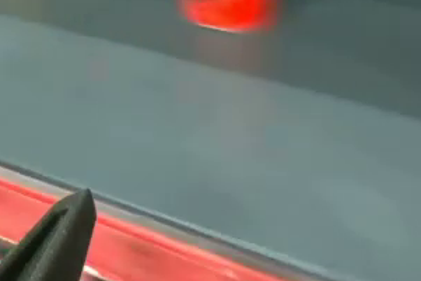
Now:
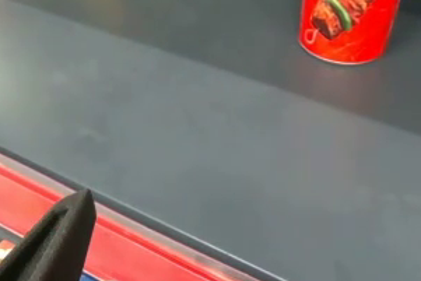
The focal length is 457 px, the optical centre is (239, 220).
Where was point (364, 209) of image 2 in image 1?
[244, 150]
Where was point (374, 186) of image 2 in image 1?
[254, 131]
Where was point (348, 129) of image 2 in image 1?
[234, 85]
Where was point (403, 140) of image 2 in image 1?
[283, 91]
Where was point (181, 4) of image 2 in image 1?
out of view
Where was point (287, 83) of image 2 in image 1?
[179, 50]
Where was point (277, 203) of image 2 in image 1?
[165, 151]
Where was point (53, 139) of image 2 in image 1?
out of view
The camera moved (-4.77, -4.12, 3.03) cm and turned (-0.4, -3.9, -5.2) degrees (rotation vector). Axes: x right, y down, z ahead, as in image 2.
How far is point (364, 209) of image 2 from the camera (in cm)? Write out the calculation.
Same point in image 1: (244, 150)
Lens distortion: small
With the camera's turn undone = (244, 150) rotated by (0.4, 3.9, 5.2) degrees = (282, 149)
Parallax in x = 282 − 364 = -82 px
Pixels from centre = 282 − 239 = 43 px
Depth = (focal length × move right − pixels from centre × move ahead) / parallax = (457 × (-4.77) − 43 × 3.03) / (-82) = (-2179.89 − 130.29) / (-82) = -2310.18 / (-82) = 28.2 cm
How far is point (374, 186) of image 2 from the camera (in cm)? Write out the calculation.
Same point in image 1: (254, 131)
Lens distortion: small
With the camera's turn undone = (254, 131) rotated by (0.4, 3.9, 5.2) degrees = (293, 130)
Parallax in x = 293 − 374 = -81 px
Pixels from centre = 293 − 239 = 54 px
Depth = (focal length × move right − pixels from centre × move ahead) / parallax = (457 × (-4.77) − 54 × 3.03) / (-81) = (-2179.89 − 163.62) / (-81) = -2343.51 / (-81) = 28.9 cm
